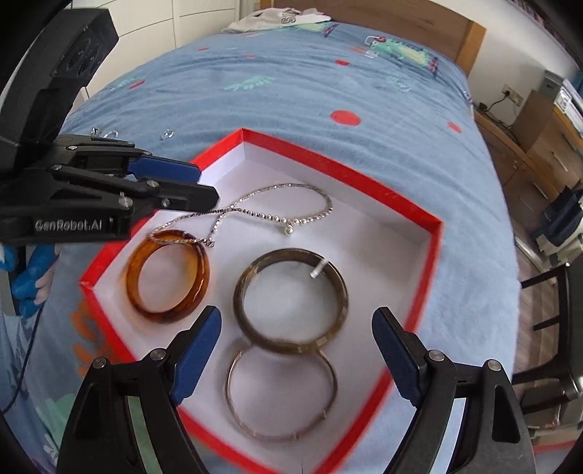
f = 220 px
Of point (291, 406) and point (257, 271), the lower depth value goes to point (291, 406).
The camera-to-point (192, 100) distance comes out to 11 in.
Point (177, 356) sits 3 in from the camera.
